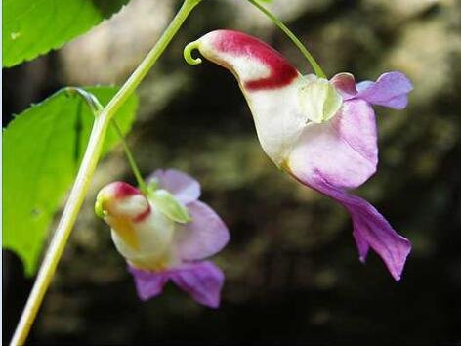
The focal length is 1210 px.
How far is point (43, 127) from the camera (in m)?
0.26
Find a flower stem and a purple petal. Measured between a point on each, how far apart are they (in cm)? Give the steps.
Flower stem: pixel (286, 32), depth ≈ 19.4 cm
Purple petal: pixel (366, 225), depth ≈ 18.4 cm
Offset in the image plane ≈ 3.2 cm
Depth offset = 19.4 − 18.4 = 1.0 cm
Total distance = √(offset in the image plane² + depth offset²) = √(3.2² + 1.0²) = 3.4 cm
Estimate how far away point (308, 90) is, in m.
0.19
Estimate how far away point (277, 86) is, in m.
0.19
